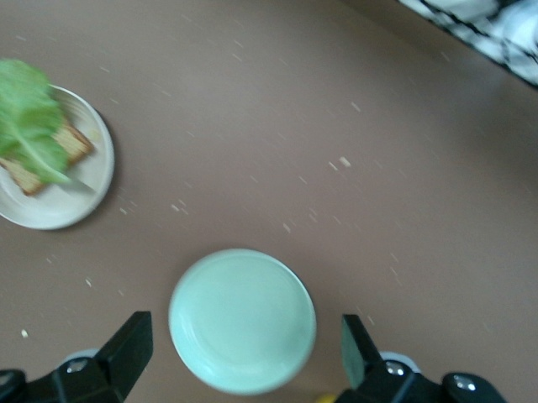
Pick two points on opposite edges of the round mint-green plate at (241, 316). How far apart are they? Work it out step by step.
True size ~ 19.9 cm
Edges: (192, 371), (292, 272)
Apparent size = sqrt((292 - 192)**2 + (371 - 272)**2) = 141 px
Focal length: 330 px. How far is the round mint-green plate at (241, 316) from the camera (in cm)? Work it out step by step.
Depth = focal length * true size / apparent size = 330 * 19.9 / 141 = 46.6 cm
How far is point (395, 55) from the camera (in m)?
0.446
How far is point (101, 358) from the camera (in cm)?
11.3
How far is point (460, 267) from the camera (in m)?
0.453
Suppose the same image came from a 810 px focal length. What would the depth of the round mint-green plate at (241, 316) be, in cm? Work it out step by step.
Depth = focal length * true size / apparent size = 810 * 19.9 / 141 = 114.3 cm
